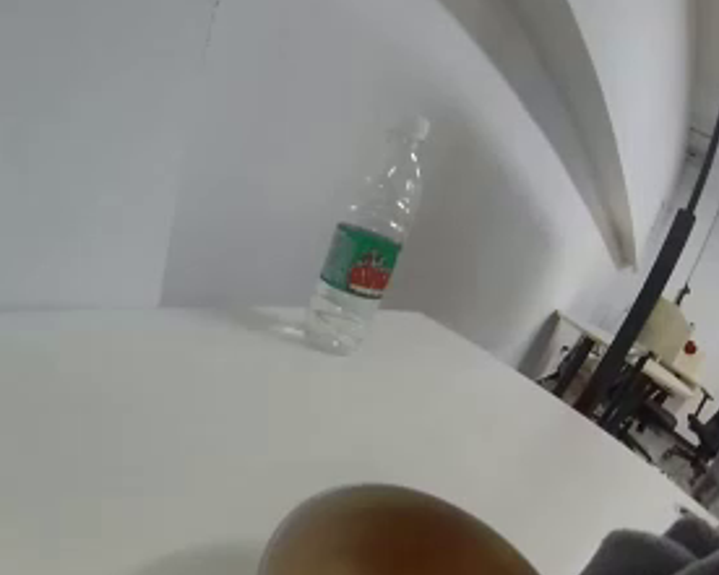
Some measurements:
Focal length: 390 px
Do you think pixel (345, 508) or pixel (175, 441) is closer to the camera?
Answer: Pixel (345, 508)
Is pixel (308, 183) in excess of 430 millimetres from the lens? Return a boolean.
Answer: True
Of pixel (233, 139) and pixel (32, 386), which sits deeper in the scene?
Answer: Pixel (233, 139)
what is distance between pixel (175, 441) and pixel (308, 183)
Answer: About 511 millimetres
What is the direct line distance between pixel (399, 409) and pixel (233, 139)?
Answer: About 394 millimetres
